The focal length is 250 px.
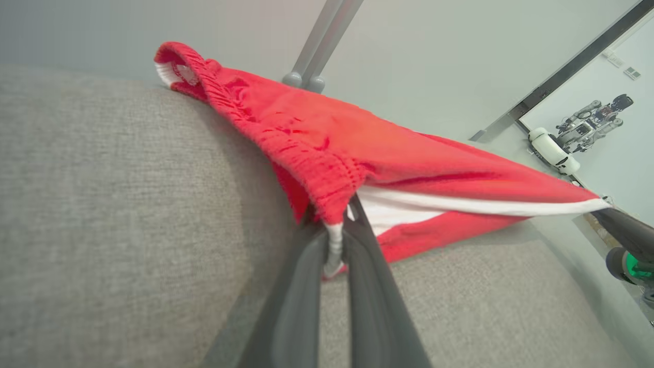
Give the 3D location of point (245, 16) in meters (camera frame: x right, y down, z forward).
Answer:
(-0.131, -0.270, 0.388)

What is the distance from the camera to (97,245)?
8.1 cm

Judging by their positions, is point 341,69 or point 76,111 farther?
point 341,69

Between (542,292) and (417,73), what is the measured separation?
0.605 metres

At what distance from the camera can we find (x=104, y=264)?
0.079 meters

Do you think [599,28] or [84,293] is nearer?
[84,293]

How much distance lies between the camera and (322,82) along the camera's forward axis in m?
0.562

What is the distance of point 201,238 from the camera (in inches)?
3.91

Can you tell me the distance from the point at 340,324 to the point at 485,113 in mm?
1136

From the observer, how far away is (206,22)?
372 mm

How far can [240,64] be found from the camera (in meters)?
0.452

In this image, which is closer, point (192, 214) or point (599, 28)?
point (192, 214)

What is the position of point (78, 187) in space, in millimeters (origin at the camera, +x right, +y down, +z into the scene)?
(-91, 1, 89)

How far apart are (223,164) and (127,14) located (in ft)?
1.224

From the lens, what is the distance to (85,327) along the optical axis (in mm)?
68

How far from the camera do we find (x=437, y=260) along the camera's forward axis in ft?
0.532

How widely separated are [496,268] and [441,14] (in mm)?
571

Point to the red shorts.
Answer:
[366, 147]
